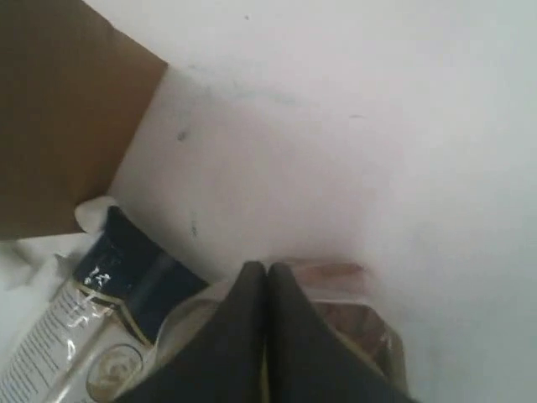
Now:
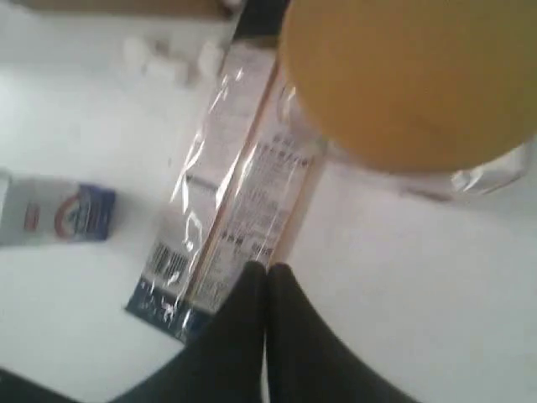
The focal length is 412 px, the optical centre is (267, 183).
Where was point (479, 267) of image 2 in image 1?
out of view
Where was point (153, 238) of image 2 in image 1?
out of view
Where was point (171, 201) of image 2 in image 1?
out of view
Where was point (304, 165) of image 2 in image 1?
out of view
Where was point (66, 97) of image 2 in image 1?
out of view
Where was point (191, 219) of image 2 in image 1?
out of view
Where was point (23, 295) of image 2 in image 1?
out of view
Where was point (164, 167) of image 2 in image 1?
out of view
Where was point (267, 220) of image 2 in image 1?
out of view
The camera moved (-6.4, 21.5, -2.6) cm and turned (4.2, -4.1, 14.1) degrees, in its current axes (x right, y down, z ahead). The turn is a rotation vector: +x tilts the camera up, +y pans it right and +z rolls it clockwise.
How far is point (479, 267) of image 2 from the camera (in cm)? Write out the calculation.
Same point in image 1: out of view, so can't triangulate
Estimated depth ≈ 27.0 cm
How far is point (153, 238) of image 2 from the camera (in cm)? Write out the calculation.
Same point in image 1: out of view, so can't triangulate
Estimated depth ≈ 33.6 cm
